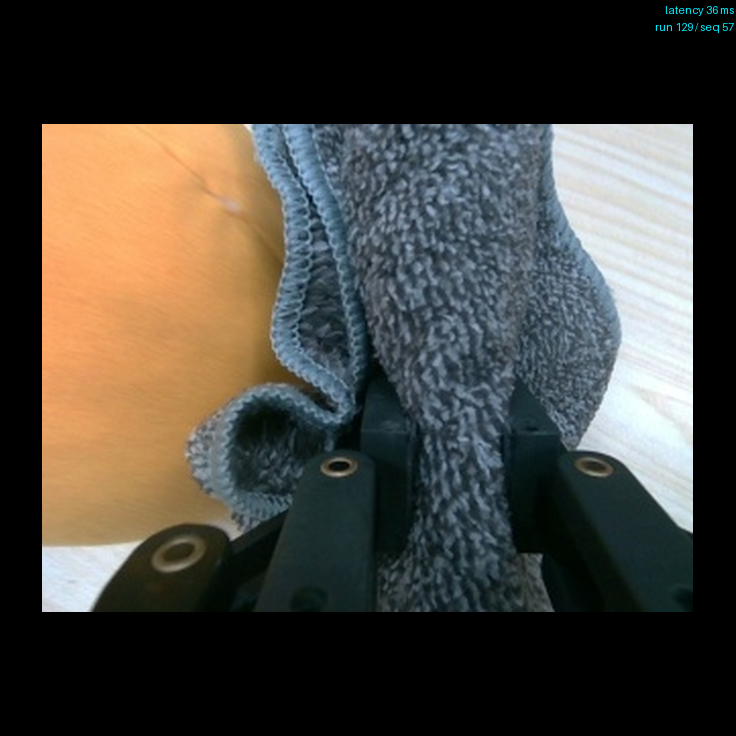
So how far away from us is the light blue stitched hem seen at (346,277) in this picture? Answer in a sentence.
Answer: In camera coordinates, the light blue stitched hem seen at (346,277) has a depth of 92 mm.
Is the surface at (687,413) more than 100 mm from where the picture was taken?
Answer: Yep.
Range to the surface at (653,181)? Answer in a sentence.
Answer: The range from the camera to the surface at (653,181) is 201 mm.
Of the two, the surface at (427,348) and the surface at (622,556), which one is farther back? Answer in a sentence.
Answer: Looking at the surface at (427,348) and the surface at (622,556), the one further back is the surface at (427,348).
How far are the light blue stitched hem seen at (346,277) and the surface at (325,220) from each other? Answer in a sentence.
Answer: The light blue stitched hem seen at (346,277) and the surface at (325,220) are 12 mm apart.
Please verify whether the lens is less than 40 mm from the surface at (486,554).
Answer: Nope.
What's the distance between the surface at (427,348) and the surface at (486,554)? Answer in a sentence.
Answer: From the surface at (427,348) to the surface at (486,554) it is 36 mm.
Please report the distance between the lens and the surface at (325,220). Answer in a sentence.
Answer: The camera is separated from the surface at (325,220) by 92 mm.
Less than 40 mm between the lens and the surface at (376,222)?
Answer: Nope.
